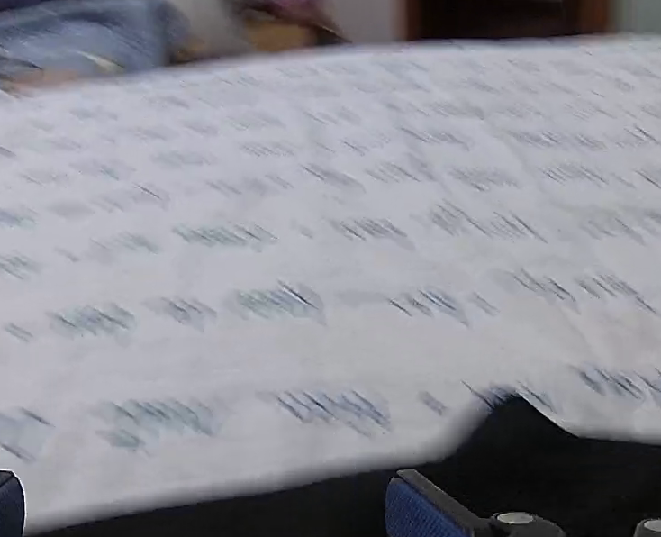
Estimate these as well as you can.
Question: Tell me the distance from the viewpoint to the spot at pixel (130, 181). (in m)
Answer: 0.428 metres

Question: Say whether the spot at pixel (115, 276) is located less than 0.8 metres from the camera that shot this.
Answer: Yes

Question: How far away does the spot at pixel (367, 132) sit from the point where this was shot? (in m)
Answer: 0.486 metres

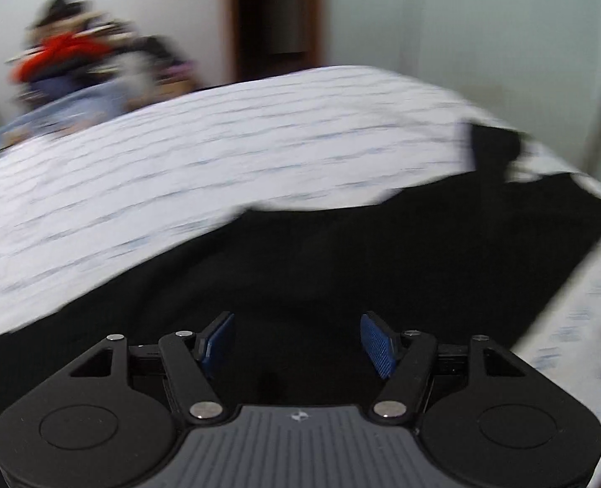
Question: Tell me the distance from the viewpoint to the spot at pixel (108, 213). (in m)
Answer: 0.326 metres

Question: Say whether the spot at pixel (144, 46) is located less than 0.7 metres from the camera that shot this.
Answer: No

Question: How far away does the spot at pixel (349, 337) sit from the point where this was shot? (in m)
Answer: 0.208 metres

